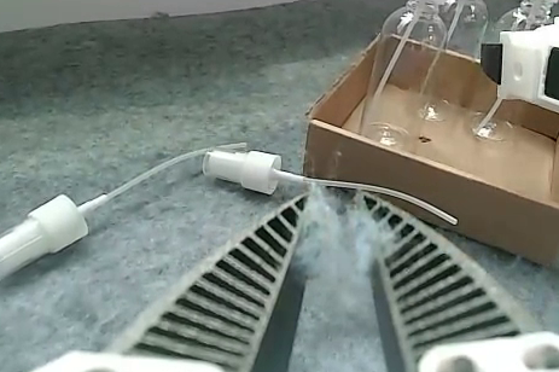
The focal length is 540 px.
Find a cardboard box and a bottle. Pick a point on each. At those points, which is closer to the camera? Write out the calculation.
Cardboard box: at (508, 190), depth ~ 28.5 cm
Bottle: at (412, 40), depth ~ 32.5 cm
Depths: 28.5 < 32.5
Answer: cardboard box
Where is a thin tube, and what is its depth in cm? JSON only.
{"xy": [291, 178], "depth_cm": 31.0}
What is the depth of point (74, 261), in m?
0.257
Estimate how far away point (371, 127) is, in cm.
38.4
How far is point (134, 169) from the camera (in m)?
0.316
